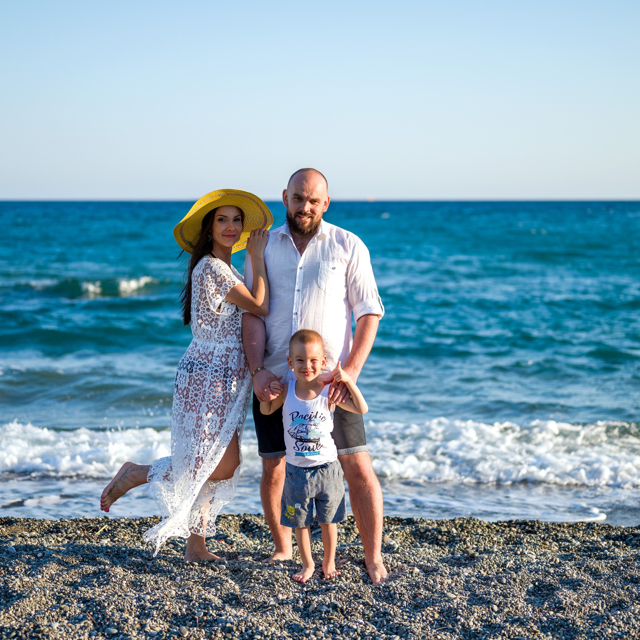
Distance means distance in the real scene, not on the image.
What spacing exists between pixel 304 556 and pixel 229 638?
0.76 m

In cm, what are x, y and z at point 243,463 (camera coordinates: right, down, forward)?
(-72, 134, 639)

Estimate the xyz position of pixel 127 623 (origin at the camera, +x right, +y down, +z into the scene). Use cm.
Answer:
(-88, 139, 313)

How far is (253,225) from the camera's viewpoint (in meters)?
4.11

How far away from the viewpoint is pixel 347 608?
3.33 metres

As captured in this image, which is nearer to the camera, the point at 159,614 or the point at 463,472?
the point at 159,614

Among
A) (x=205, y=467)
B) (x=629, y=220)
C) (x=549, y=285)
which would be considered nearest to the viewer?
(x=205, y=467)

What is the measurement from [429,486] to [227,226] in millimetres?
3279

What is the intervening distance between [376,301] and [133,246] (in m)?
27.1

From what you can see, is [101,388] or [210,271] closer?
[210,271]

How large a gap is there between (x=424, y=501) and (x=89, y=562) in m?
2.81

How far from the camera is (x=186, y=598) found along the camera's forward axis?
342 centimetres

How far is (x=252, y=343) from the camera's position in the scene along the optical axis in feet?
12.5

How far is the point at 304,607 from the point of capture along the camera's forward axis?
3356 millimetres

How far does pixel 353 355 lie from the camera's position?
3742 millimetres

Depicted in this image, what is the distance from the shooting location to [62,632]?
3.02 m

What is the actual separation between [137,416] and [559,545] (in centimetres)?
503

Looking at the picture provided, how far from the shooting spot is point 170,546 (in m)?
4.36

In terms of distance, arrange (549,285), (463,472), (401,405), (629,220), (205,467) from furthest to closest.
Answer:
(629,220)
(549,285)
(401,405)
(463,472)
(205,467)

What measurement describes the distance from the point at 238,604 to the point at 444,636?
3.33ft

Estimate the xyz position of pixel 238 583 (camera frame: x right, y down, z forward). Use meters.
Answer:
(-0.44, 1.43, 3.70)

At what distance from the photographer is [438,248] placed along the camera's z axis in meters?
29.5
